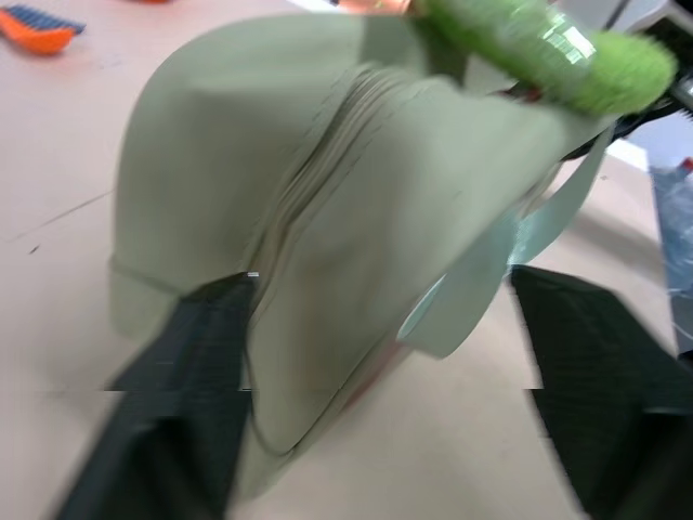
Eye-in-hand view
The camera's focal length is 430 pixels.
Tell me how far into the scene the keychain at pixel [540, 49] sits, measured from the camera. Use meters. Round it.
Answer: The camera sees the keychain at pixel [540, 49] at a depth of 0.10m.
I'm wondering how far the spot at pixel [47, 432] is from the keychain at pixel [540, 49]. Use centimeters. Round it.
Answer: The actual distance between the keychain at pixel [540, 49] and the spot at pixel [47, 432] is close to 22cm.
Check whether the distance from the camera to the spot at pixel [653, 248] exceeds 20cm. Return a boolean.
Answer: True
